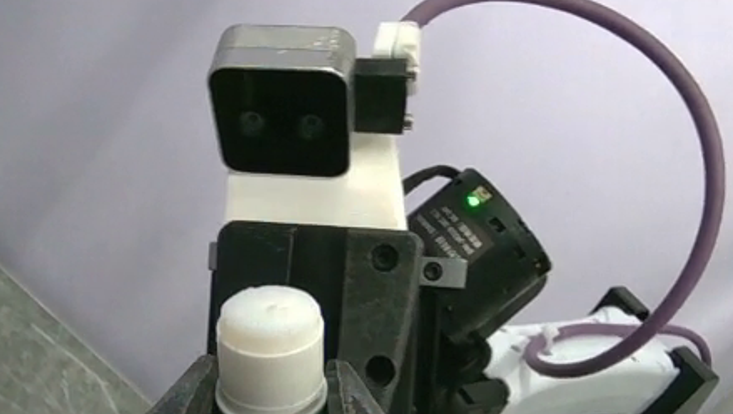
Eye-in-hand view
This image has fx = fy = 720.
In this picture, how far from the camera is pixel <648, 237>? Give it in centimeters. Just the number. 80.4
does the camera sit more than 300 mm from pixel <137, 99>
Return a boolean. true
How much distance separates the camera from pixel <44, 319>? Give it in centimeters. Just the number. 75.0
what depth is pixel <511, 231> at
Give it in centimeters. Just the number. 29.2
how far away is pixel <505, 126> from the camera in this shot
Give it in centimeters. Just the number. 79.1
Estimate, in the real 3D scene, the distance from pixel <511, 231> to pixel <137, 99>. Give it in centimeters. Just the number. 60.0
